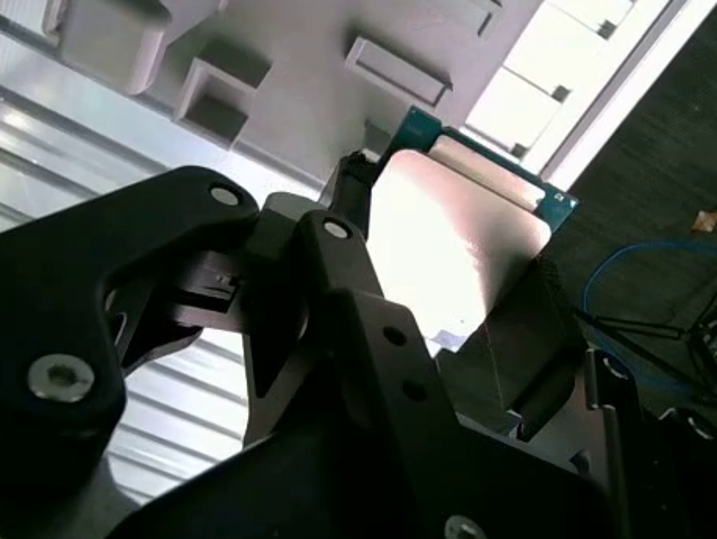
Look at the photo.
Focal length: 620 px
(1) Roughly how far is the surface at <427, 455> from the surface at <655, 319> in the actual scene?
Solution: Straight-line distance, the surface at <427, 455> to the surface at <655, 319>: 1497 millimeters.
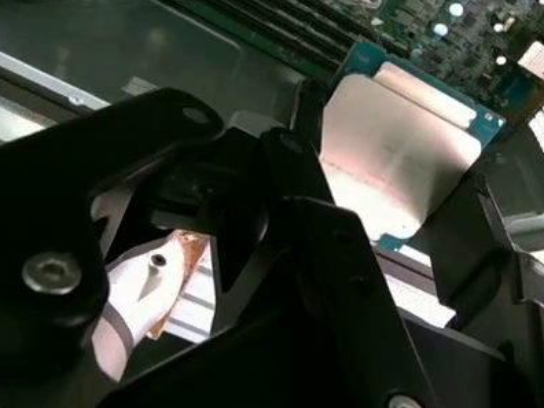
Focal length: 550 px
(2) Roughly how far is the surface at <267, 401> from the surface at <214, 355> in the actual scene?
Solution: Straight-line distance, the surface at <267, 401> to the surface at <214, 355>: 9 millimeters.
